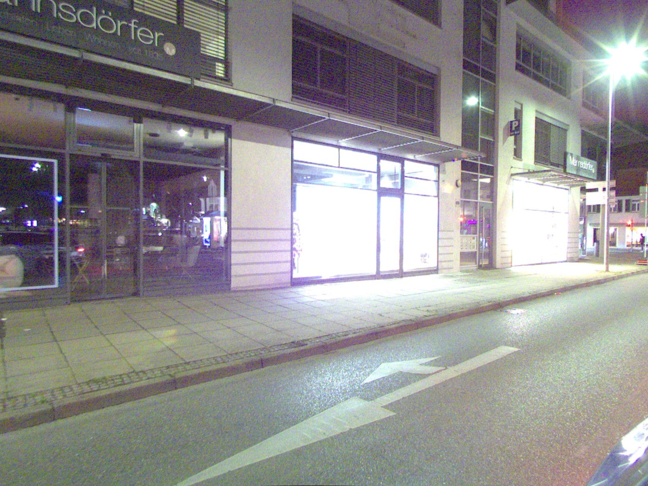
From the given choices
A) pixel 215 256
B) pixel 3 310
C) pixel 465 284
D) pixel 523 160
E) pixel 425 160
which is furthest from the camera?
pixel 523 160

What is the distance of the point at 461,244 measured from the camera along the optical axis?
14.3 m

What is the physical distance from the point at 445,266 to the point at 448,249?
557 millimetres

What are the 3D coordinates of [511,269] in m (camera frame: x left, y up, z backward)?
(-6.88, -0.94, -15.01)

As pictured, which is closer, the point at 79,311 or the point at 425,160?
the point at 79,311

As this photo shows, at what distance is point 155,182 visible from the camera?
14332mm

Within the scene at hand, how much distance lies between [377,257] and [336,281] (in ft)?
5.62

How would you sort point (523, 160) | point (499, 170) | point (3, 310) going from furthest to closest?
point (523, 160) > point (499, 170) > point (3, 310)

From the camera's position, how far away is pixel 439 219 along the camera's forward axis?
43.6 ft

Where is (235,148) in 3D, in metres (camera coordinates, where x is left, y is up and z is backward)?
(1.92, 1.98, -8.64)

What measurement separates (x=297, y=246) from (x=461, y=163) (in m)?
7.39

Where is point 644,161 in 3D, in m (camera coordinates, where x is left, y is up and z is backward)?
(-34.61, 8.44, -44.42)

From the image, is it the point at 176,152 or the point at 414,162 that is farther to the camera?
the point at 414,162

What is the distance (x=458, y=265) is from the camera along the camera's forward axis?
14.3 metres

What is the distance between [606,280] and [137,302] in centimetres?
1436

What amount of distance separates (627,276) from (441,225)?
7557 millimetres

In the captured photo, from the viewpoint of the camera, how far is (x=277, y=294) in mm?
8388

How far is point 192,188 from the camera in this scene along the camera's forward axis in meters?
12.5

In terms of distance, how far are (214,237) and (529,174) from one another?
43.6 ft

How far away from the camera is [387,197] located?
13004 mm

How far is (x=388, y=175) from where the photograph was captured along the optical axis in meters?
16.3

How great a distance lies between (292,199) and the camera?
9627 millimetres

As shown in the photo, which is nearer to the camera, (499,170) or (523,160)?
(499,170)
